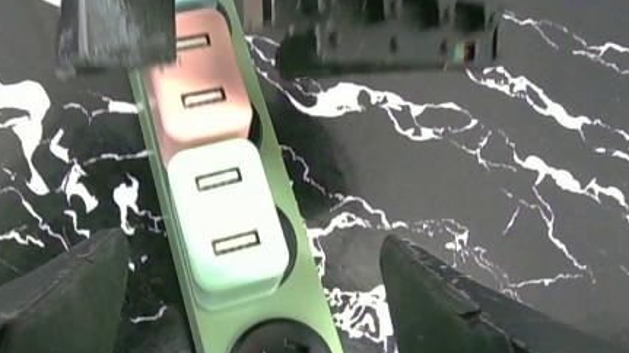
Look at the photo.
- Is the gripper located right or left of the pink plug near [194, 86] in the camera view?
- Right
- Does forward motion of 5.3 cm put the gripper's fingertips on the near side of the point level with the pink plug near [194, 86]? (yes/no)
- No
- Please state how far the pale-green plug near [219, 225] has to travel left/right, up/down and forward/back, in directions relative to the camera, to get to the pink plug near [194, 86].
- 0.8 cm to the left / 3.8 cm up / 1.1 cm forward
